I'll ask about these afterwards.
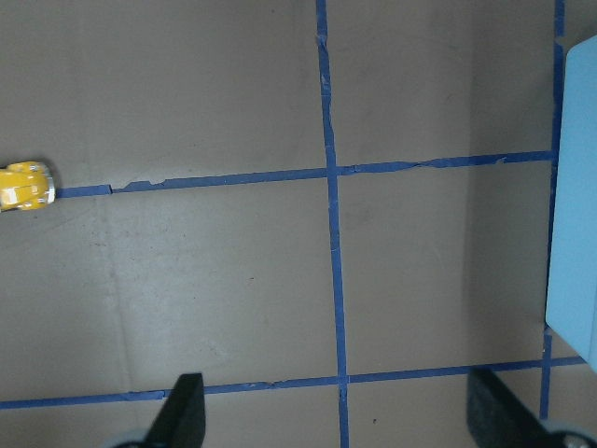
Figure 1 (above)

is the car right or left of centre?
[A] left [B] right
[A] left

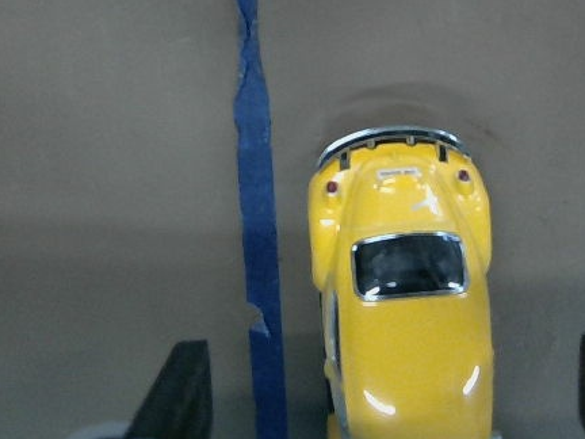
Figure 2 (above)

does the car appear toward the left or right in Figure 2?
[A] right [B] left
[A] right

